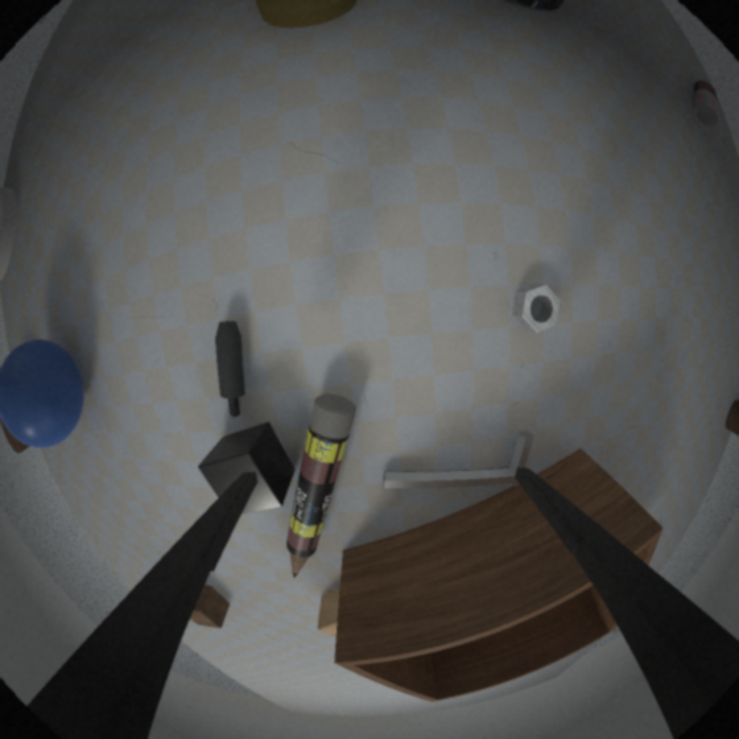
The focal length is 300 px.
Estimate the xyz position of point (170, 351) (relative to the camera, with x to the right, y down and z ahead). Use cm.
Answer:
(-10.2, -0.9, 13.1)

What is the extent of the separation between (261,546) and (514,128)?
0.285 m

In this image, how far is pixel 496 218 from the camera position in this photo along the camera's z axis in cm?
11.4

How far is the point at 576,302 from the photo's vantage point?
12.5cm

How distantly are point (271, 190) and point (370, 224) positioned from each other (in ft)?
0.156

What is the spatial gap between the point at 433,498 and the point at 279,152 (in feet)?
0.633

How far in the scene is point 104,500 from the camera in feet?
0.541

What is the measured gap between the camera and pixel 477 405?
0.139m

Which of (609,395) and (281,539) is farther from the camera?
(281,539)

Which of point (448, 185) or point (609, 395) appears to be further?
point (609, 395)

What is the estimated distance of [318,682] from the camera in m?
0.276

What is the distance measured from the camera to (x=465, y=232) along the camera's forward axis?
0.117 meters

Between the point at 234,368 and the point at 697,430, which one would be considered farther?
the point at 697,430

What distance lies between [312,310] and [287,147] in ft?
0.257

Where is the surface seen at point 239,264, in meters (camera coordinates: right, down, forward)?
(-0.058, -0.047, 0.120)

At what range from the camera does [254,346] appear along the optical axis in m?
0.130

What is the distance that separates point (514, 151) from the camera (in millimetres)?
104
